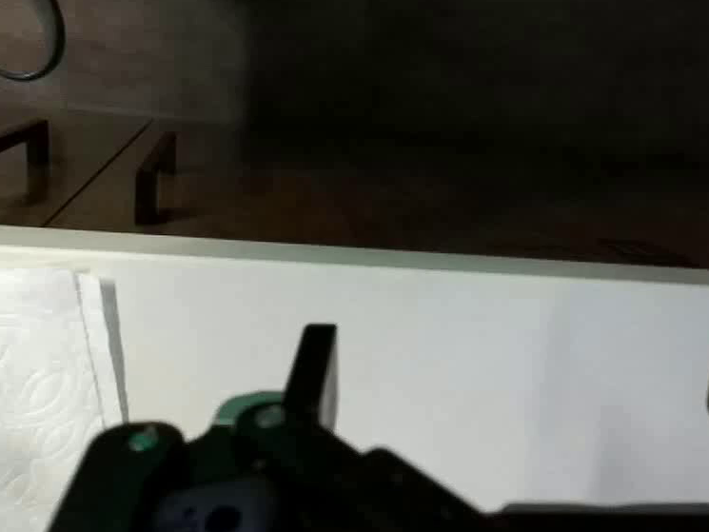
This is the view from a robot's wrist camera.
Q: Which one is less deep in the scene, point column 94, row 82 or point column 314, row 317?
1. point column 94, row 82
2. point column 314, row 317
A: 2
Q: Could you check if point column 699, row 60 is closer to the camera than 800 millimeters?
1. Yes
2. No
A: 2
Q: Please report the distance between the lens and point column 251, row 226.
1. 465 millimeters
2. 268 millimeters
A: 1
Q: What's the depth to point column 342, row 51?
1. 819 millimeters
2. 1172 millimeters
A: 2
